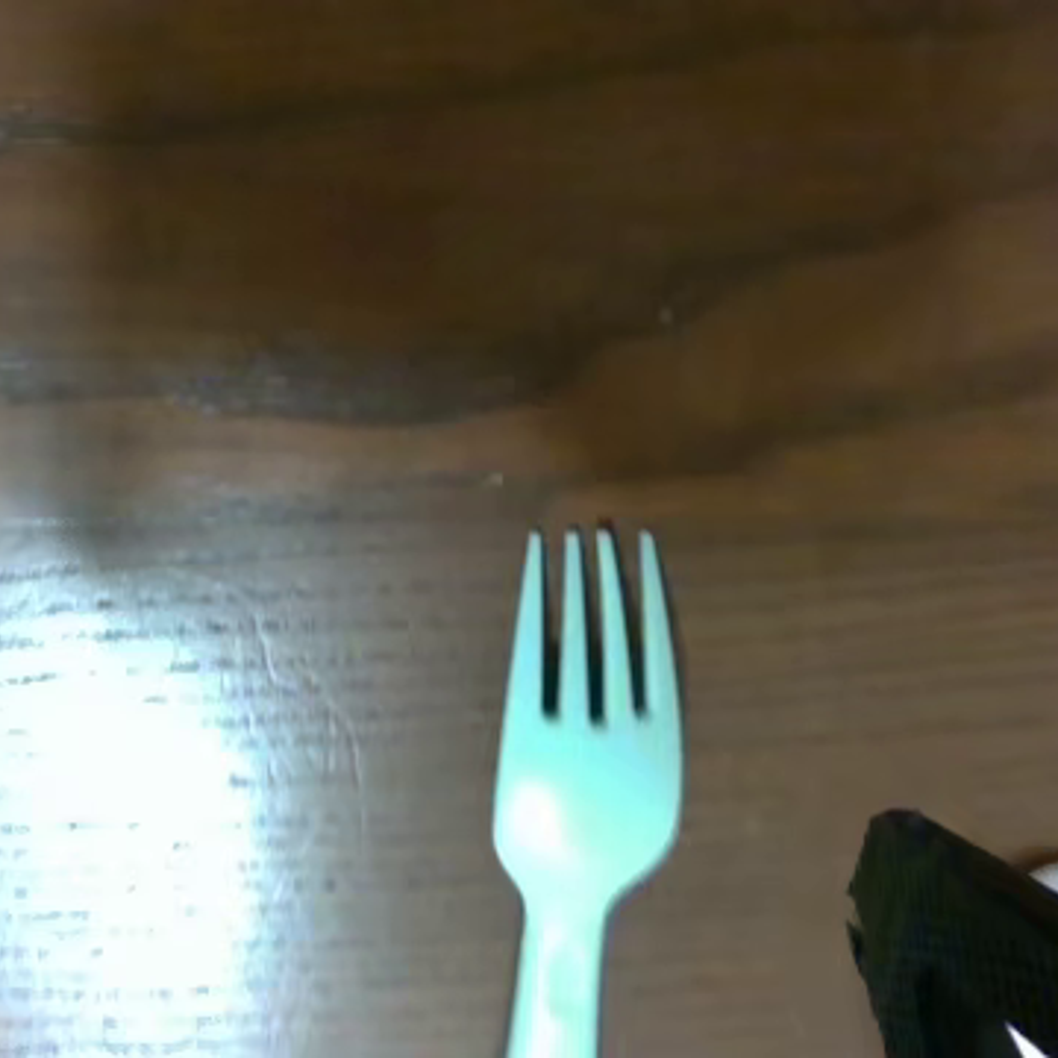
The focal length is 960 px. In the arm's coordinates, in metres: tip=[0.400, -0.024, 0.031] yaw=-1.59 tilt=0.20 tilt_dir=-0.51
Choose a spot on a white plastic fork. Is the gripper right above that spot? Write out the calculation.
White plastic fork: at (589, 792)
Where the gripper would land: (371, 695)
Gap right in the picture ≈ 0.030 m
Gap up in the picture ≈ -0.012 m
Picture right, in the arm's axes = (cos(yaw), sin(yaw)) = (cos(-1.59), sin(-1.59)) = (-0.019, -1.000)
Picture up, in the arm's axes = (-sin(yaw), cos(yaw)) = (1.000, -0.019)
Move = gap right × picture right + gap up × picture up = 0.030 × (-0.019, -1.000) + (-0.012) × (1.000, -0.019) = (-0.013, -0.030) m
Goal = tip + move = (0.400, -0.024) + (-0.013, -0.030) = (0.387, -0.054) m
Length of the move = √((-0.013)² + (-0.030)²) = 0.033 m
Lined up (within 0.02 m)? 0.033 ≥ 0.02, so no
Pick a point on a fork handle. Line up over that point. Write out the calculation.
Fork handle: at (562, 944)
Where the gripper would land: (371, 695)
Gap right in the picture ≈ 0.029 m
Gap up in the picture ≈ -0.042 m
Picture right, in the arm's axes = (cos(yaw), sin(yaw)) = (cos(-1.59), sin(-1.59)) = (-0.019, -1.000)
Picture up, in the arm's axes = (-sin(yaw), cos(yaw)) = (1.000, -0.019)
Move = gap right × picture right + gap up × picture up = 0.029 × (-0.019, -1.000) + (-0.042) × (1.000, -0.019) = (-0.043, -0.028) m
Goal = tip + move = (0.400, -0.024) + (-0.043, -0.028) = (0.357, -0.052) m
Length of the move = √((-0.043)² + (-0.028)²) = 0.051 m
Already lined up (within 0.02 m)? 0.051 ≥ 0.02, so no
